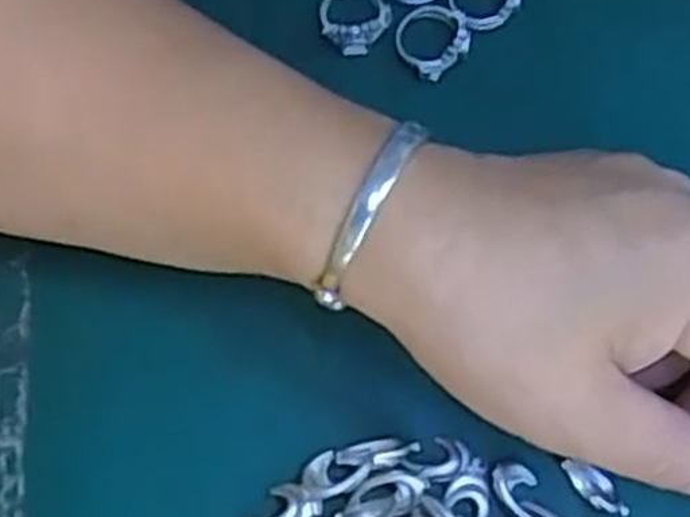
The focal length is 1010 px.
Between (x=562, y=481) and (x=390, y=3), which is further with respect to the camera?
(x=390, y=3)

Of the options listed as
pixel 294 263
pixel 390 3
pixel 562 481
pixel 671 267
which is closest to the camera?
pixel 671 267

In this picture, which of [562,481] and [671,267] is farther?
[562,481]

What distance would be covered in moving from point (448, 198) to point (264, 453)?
9.2 cm

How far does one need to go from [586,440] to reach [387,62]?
0.442 feet

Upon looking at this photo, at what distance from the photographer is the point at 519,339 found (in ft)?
0.724

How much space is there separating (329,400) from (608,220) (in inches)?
3.77

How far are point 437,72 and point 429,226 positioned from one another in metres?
0.089

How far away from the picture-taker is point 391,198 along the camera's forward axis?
233mm

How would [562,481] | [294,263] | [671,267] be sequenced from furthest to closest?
[562,481]
[294,263]
[671,267]

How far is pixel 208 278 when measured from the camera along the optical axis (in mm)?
282

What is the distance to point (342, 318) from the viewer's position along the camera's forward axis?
10.92 inches

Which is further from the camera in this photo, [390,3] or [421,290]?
[390,3]

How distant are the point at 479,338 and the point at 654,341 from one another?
0.040 meters

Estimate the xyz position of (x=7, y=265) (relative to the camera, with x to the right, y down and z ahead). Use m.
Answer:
(-0.097, 0.002, 0.300)

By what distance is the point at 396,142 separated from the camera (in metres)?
0.240

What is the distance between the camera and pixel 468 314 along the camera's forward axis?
0.222 m

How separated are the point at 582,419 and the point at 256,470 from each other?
93mm

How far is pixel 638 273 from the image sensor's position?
217 mm

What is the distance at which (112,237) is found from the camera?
0.888ft

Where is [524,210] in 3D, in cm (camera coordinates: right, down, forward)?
(4.1, -1.1, 22.7)

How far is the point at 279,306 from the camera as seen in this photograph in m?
0.280

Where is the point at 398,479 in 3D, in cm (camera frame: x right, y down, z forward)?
(1.4, 5.8, 27.0)
